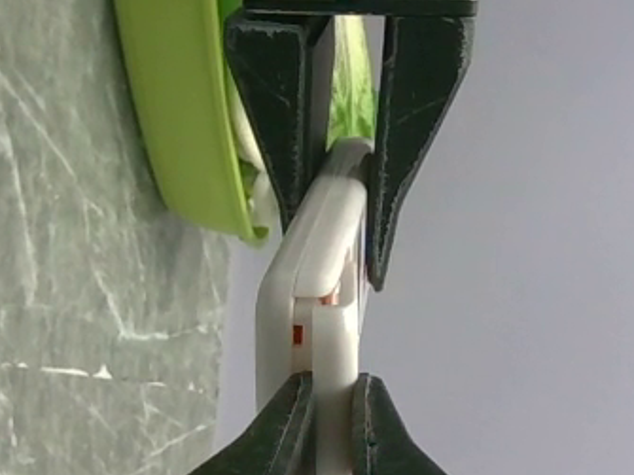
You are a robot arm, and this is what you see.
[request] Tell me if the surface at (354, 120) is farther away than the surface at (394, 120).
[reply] yes
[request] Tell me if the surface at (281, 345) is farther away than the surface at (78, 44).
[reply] no
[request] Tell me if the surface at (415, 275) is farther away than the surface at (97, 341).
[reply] yes
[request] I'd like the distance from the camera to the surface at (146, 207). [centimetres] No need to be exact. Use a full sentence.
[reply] The distance between the lens and the surface at (146, 207) is 59 centimetres.
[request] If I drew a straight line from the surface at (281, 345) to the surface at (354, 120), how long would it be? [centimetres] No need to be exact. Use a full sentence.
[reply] From the surface at (281, 345) to the surface at (354, 120) it is 47 centimetres.
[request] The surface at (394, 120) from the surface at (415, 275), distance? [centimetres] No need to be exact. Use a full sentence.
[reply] The surface at (394, 120) and the surface at (415, 275) sit about 64 centimetres from each other.
